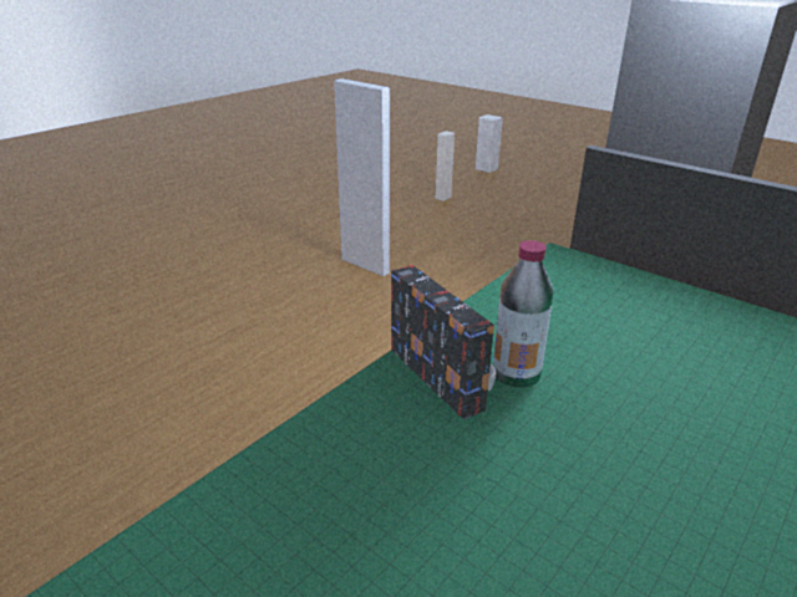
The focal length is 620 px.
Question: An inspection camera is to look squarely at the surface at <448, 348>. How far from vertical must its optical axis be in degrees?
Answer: Roughly 90°

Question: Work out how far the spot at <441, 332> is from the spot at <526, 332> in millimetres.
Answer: Roughly 103 mm

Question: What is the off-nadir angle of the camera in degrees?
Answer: Roughly 60°

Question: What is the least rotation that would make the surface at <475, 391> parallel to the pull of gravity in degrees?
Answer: Roughly 0°

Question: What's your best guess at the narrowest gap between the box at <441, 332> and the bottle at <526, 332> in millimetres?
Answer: Roughly 50 mm

